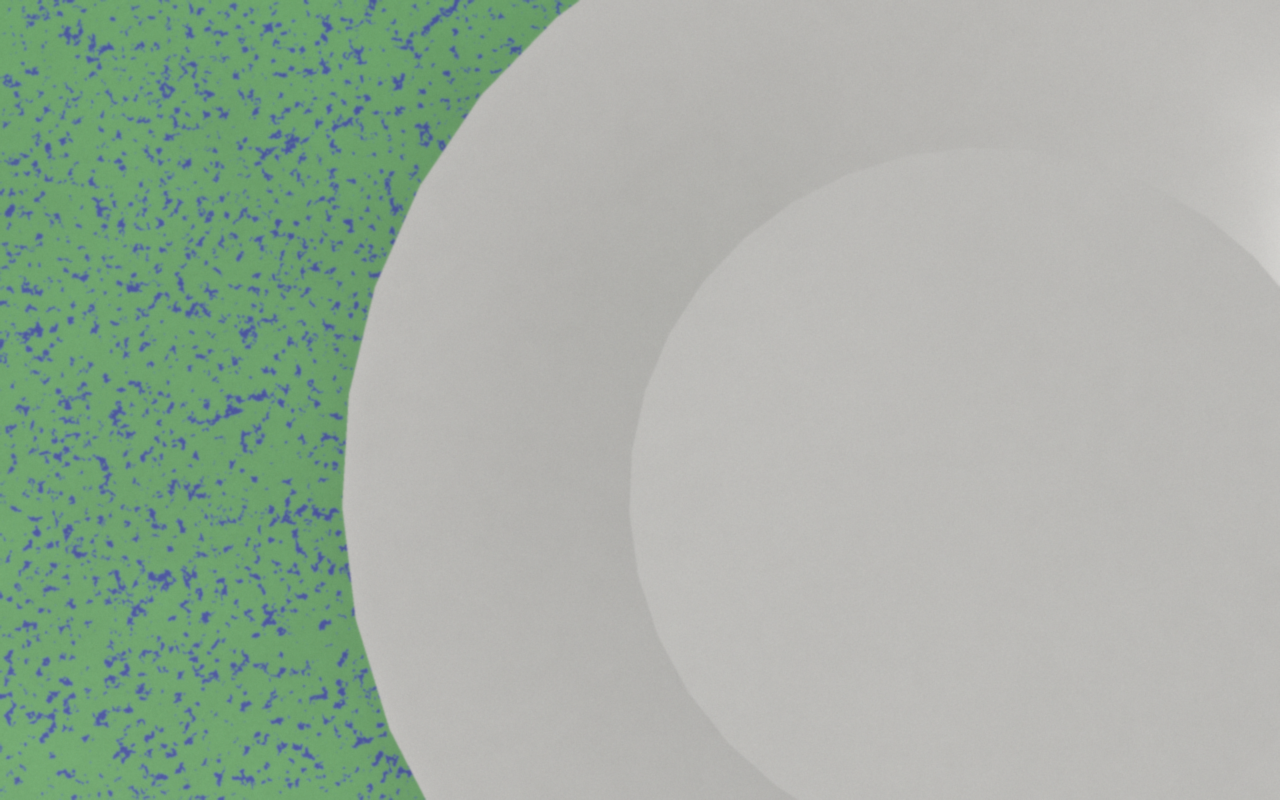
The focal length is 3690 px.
- what is distance of the spot at (588, 138) to the camera
- 52.4 centimeters
- Find the depth of the spot at (831, 621).
- 51.6 centimeters
- How far is the spot at (1102, 691) to the spot at (857, 421)?
- 5.1 centimeters
- So how far away from us is the spot at (338, 498) in this picture?
- 52.5 centimeters
- How far back from the lens is the spot at (1198, 760)?
- 51.2 centimeters
- Checking: how far is the spot at (1102, 691) from my camera right now?
- 51.4 centimeters
- From where this photo was taken, how far away is the spot at (958, 322)?
- 52.7 centimeters
